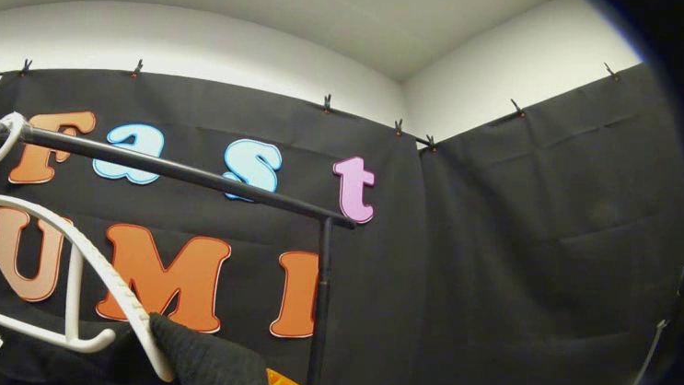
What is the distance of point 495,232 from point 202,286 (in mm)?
1096

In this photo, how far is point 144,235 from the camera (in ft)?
2.289

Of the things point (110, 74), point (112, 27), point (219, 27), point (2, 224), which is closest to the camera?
point (2, 224)

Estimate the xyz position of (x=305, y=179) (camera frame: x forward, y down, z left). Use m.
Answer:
(1.050, -0.054, 0.130)

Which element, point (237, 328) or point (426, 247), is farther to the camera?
point (426, 247)

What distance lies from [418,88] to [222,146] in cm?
237.9

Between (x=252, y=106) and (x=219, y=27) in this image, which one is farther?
(x=219, y=27)

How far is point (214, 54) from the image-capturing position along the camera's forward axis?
172.3 centimetres

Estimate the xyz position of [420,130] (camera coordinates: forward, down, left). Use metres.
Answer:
(2.538, -0.631, -0.730)

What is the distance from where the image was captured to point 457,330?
0.962m

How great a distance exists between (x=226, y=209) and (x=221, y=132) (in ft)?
1.120

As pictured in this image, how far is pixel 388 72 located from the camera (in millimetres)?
2853

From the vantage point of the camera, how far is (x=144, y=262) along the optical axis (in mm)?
664

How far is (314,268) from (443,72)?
8.437 feet

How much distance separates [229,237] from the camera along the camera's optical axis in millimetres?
824

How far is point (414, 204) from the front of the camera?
1.280 m

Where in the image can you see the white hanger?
(78, 253)

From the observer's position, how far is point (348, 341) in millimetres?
864
